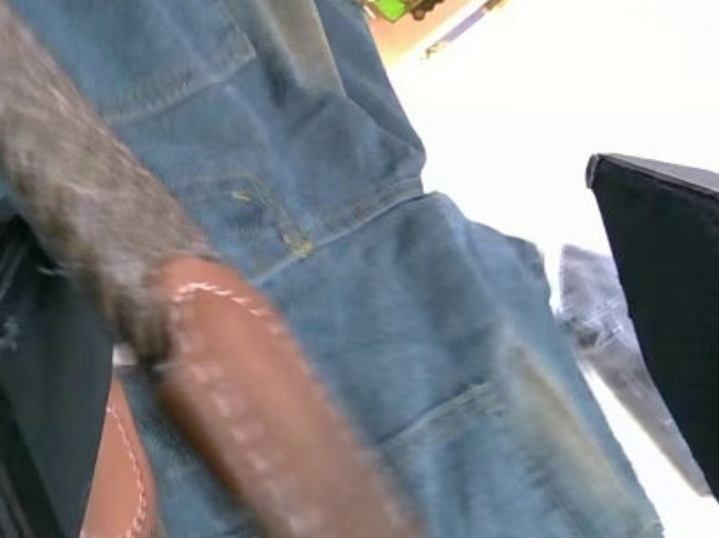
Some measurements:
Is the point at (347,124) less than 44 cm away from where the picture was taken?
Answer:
yes
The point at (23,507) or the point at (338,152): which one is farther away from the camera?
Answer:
the point at (338,152)
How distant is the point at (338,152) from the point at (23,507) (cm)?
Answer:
27.9 cm
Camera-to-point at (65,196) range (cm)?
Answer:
6.5 cm
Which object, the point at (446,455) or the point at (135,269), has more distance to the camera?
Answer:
the point at (446,455)
